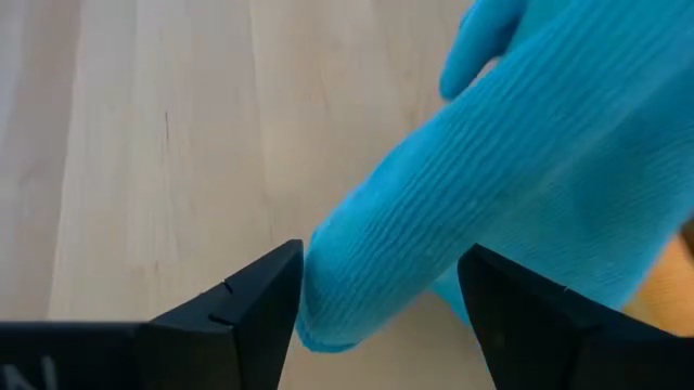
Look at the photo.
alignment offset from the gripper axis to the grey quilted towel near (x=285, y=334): Not in view
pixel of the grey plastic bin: Not in frame
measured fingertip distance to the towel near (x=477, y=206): 4.0 centimetres
